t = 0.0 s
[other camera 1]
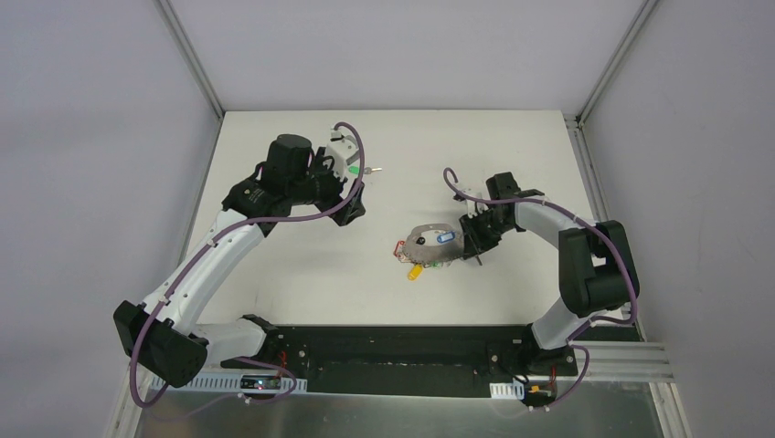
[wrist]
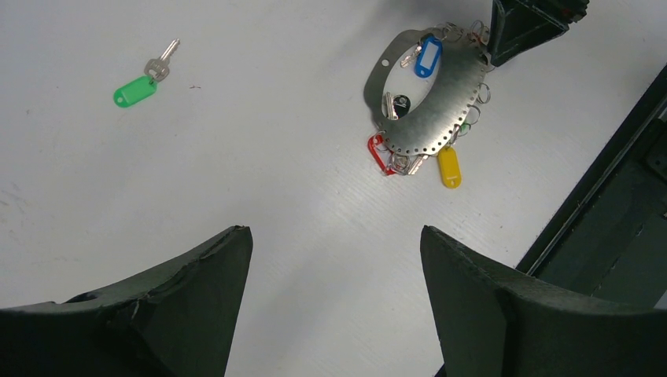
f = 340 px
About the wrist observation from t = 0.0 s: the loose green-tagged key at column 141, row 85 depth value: 0.371m
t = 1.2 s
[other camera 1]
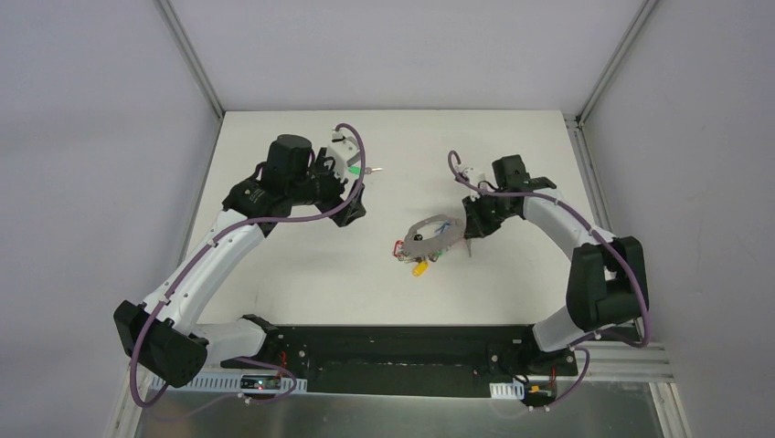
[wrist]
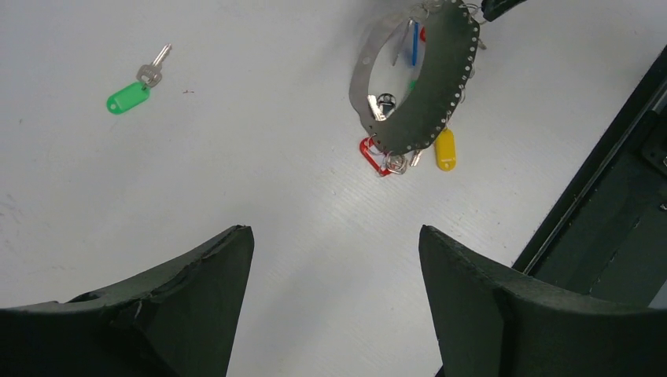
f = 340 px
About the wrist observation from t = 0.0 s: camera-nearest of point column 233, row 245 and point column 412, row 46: Point column 233, row 245
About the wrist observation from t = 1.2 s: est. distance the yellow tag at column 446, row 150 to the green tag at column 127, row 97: 0.356m
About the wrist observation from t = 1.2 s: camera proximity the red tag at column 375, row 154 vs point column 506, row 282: Point column 506, row 282
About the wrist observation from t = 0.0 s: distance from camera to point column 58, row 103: 0.370m
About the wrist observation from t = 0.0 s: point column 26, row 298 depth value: 0.355m
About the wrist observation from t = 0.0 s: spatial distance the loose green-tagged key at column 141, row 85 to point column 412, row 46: 0.306m
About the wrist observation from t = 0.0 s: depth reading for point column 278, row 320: 0.368m
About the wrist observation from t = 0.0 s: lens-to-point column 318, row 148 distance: 0.381m
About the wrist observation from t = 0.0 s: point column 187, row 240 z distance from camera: 0.368m
